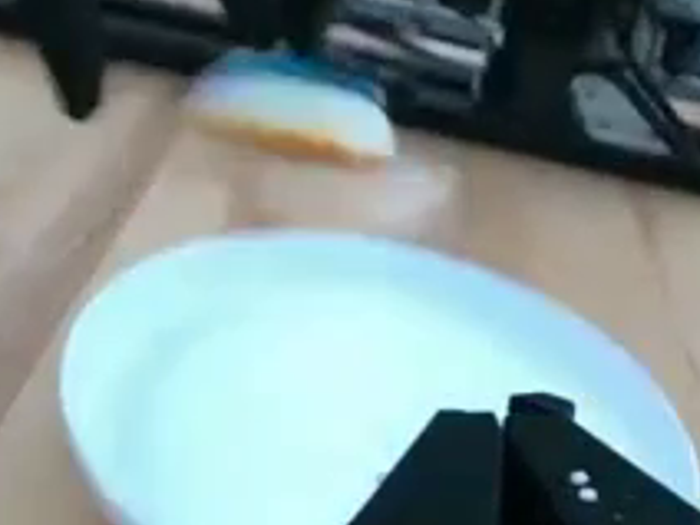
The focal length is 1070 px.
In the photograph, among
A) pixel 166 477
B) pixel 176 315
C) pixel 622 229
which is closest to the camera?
pixel 166 477

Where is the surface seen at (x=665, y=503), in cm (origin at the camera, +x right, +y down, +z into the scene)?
(2.3, 1.7, 7.6)

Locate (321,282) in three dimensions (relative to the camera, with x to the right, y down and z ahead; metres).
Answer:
(-0.010, 0.007, 0.395)

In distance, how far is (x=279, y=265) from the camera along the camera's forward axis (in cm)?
39.3

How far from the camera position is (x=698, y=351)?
1.450 feet

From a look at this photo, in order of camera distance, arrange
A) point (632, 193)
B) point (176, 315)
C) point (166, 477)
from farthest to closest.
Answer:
point (632, 193) > point (176, 315) > point (166, 477)

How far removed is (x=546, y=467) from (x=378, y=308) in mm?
309

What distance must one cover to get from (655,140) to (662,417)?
291mm

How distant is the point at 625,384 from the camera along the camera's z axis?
1.203 ft

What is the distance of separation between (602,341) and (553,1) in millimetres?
253

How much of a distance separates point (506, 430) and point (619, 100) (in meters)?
0.55

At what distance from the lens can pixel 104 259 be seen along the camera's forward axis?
41.0 centimetres

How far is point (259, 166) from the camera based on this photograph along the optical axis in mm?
511

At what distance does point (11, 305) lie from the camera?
0.37m

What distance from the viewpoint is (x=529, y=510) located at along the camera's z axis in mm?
83

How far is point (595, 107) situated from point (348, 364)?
12.25 inches

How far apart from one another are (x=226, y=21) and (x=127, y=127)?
0.13 metres

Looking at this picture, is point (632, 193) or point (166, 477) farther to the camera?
point (632, 193)

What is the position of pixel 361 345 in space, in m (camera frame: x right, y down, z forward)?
(0.004, 0.029, 0.376)

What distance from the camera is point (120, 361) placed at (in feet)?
1.08

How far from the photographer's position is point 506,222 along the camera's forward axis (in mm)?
513
